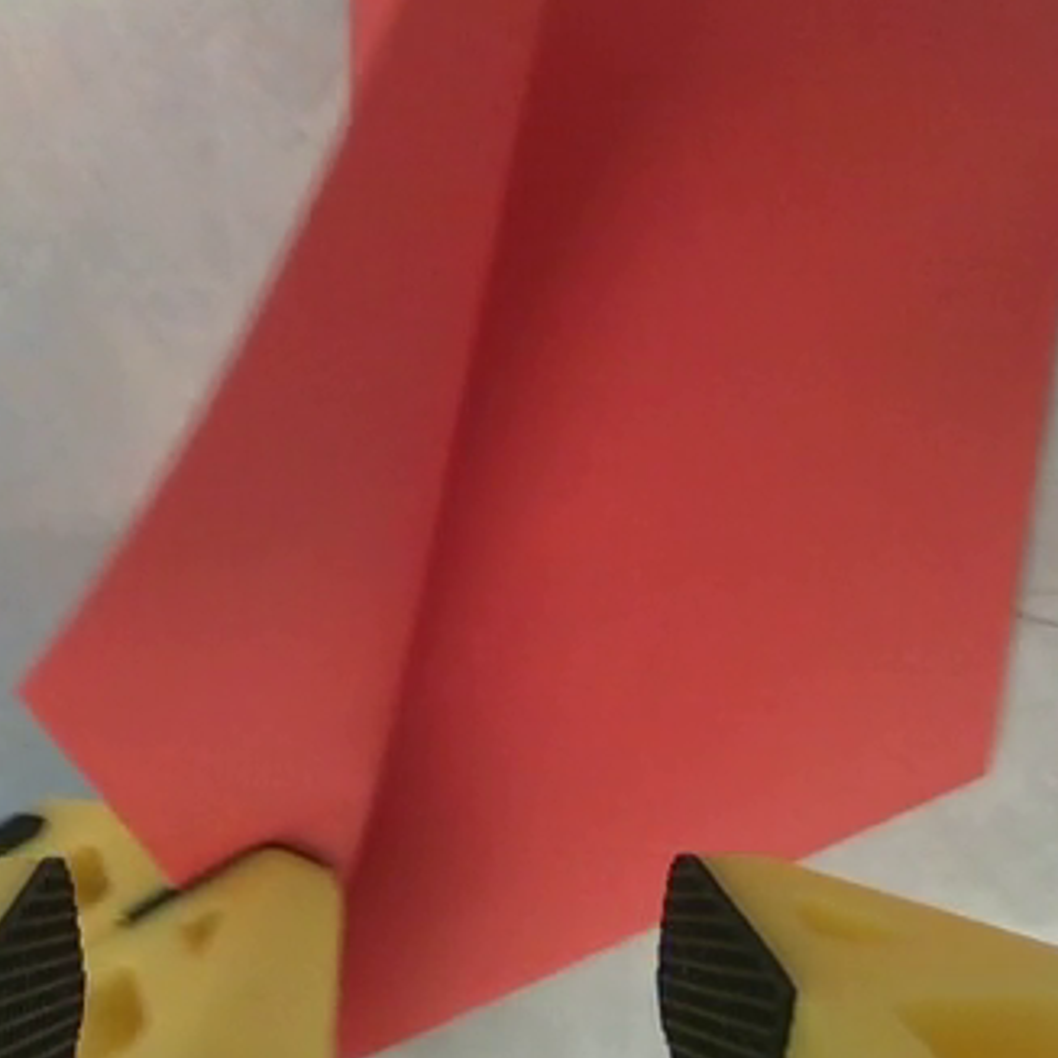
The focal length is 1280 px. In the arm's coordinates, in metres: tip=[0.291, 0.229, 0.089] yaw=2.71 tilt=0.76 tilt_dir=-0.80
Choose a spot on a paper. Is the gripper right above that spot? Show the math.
Paper: pixel (752, 305)
Going straight down, the gripper lands at: (799, 633)
Offset right in the image ≈ -0.008 m
Offset up in the image ≈ 0.038 m
Image right, in the arm's axes = (cos(yaw), sin(yaw)) = (cos(2.71), sin(2.71)) = (-0.908, 0.418)
Image up, in the arm's axes = (-sin(yaw), cos(yaw)) = (-0.418, -0.908)
Move = offset right × image right + offset up × image up = -0.008 × (-0.908, 0.418) + 0.038 × (-0.418, -0.908) = (-0.009, -0.038) m
Goal = tip + move = (0.291, 0.229) + (-0.009, -0.038) = (0.282, 0.191) m
Length of the move = √((-0.009)² + (-0.038)²) = 0.039 m
Lined up (within 0.02 m)? 0.039 ≥ 0.02, so no
